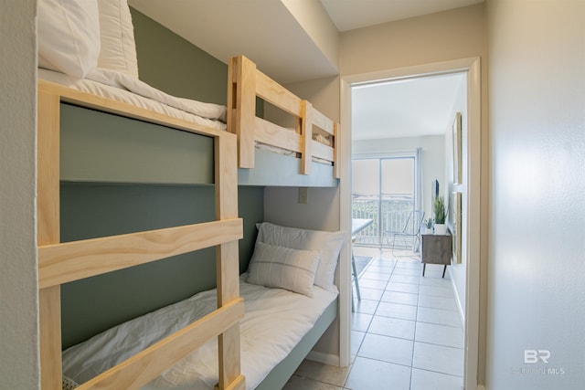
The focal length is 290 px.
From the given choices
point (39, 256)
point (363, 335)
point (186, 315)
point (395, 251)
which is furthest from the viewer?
point (395, 251)

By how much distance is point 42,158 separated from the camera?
0.52 meters

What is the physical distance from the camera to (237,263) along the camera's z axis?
1.04 metres

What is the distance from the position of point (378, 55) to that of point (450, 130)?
10.2 ft

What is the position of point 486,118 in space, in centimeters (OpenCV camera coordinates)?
(119, -47, 179)

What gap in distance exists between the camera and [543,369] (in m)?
0.94

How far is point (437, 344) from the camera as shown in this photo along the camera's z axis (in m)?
2.46

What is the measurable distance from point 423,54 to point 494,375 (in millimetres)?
1965

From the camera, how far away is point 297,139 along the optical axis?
1.54 m

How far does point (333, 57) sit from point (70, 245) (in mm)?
1920

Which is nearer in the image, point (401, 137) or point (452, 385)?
point (452, 385)

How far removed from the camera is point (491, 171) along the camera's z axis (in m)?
1.73

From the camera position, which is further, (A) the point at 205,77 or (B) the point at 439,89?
(B) the point at 439,89

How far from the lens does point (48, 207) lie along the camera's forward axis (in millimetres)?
540

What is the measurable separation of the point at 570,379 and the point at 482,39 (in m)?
1.85

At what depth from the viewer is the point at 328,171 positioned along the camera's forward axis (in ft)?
6.50

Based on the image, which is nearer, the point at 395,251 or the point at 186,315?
the point at 186,315

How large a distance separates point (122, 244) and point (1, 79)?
0.45 m

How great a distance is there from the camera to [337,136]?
83.3 inches

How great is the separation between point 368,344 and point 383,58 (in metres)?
2.26

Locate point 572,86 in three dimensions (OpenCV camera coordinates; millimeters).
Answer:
(758, -294, 792)

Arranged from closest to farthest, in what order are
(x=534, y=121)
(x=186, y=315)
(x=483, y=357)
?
(x=534, y=121), (x=186, y=315), (x=483, y=357)

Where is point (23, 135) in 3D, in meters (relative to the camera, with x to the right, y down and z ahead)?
(-0.29, -0.06, 0.31)
